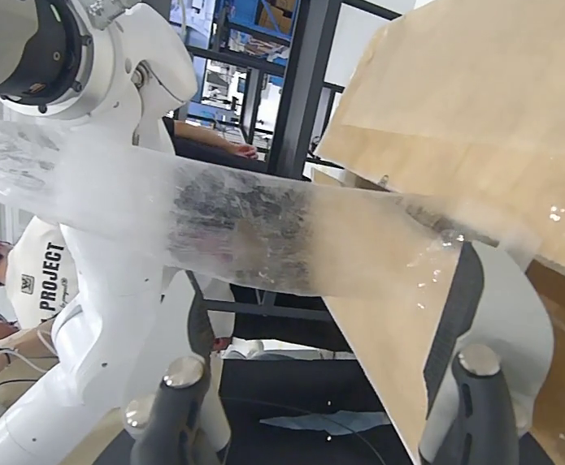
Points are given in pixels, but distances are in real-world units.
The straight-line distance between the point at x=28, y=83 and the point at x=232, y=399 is 870 millimetres.
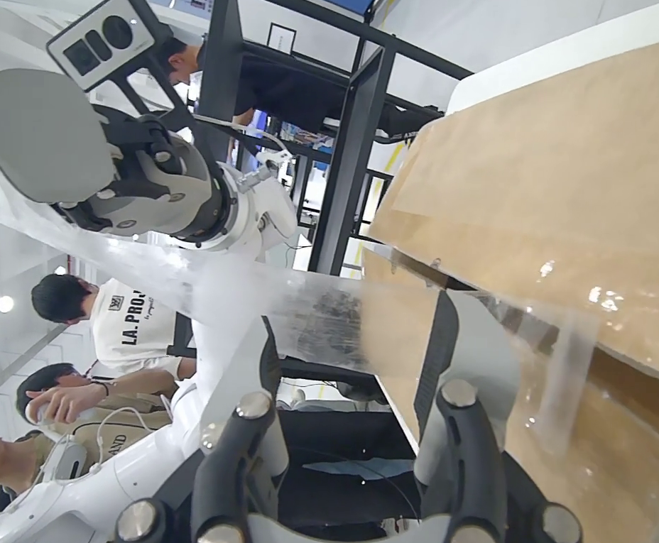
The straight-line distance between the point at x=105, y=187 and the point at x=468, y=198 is 204 millimetres.
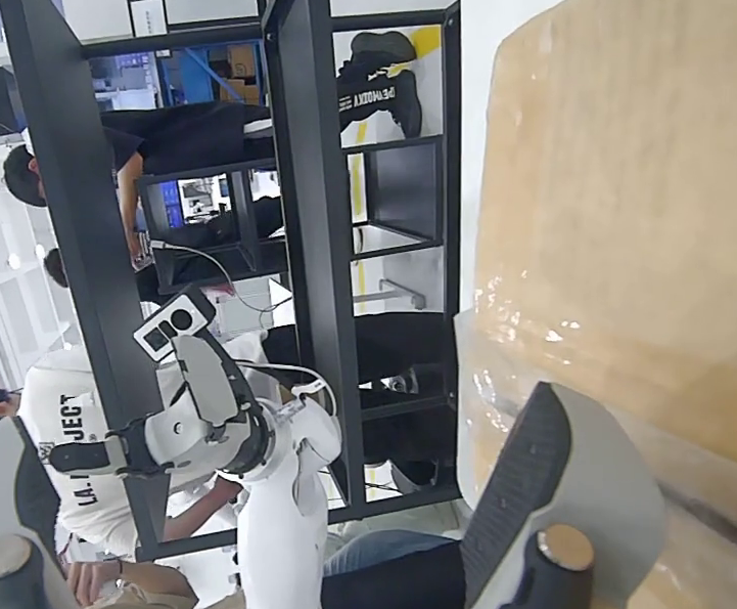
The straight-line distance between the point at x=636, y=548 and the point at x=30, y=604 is 93 millimetres.
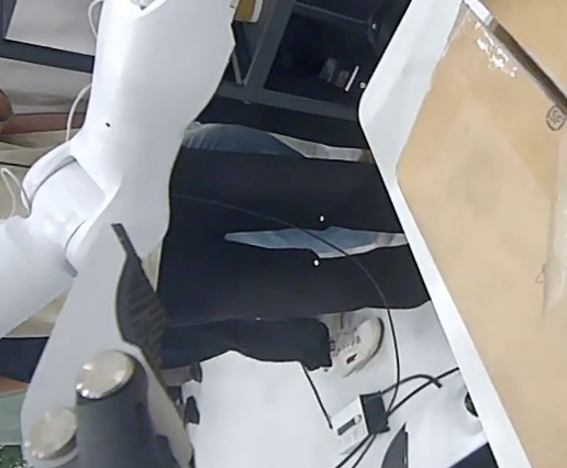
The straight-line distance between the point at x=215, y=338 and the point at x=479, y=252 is 1010 millimetres.
